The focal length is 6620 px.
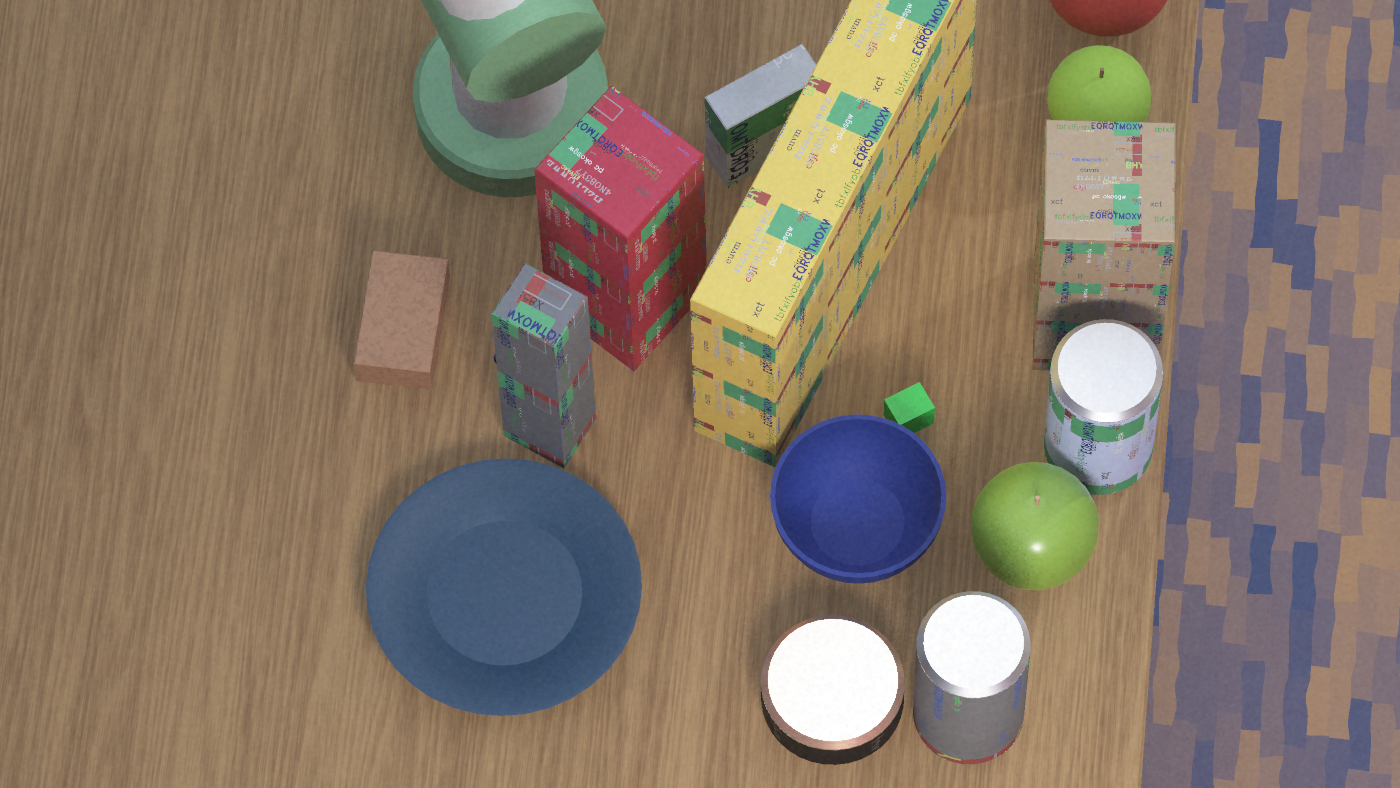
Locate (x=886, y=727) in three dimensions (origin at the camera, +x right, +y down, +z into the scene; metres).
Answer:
(0.110, 0.197, 3.907)

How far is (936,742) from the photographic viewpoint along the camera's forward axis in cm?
390.9

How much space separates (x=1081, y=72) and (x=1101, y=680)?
0.379 m

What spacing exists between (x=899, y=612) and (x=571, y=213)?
0.318m

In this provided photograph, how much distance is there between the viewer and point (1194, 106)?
15.960 ft

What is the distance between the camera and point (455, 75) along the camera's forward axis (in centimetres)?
401.4

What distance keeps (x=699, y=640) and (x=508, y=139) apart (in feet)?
1.108

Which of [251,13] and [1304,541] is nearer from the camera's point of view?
[251,13]

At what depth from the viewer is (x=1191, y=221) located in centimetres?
482.9

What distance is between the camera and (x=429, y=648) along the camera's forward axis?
395.2 centimetres

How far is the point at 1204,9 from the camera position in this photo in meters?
4.896

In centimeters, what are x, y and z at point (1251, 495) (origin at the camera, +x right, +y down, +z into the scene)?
(39.5, 7.3, 474.4)

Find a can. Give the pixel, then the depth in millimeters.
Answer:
[1103, 404], 3886 millimeters

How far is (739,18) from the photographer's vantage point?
412.3cm

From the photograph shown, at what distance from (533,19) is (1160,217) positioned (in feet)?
1.265

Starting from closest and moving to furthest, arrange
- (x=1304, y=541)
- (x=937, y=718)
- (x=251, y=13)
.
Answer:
(x=937, y=718), (x=251, y=13), (x=1304, y=541)

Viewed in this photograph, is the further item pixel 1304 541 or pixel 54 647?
pixel 1304 541

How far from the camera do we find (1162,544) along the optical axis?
4730 millimetres
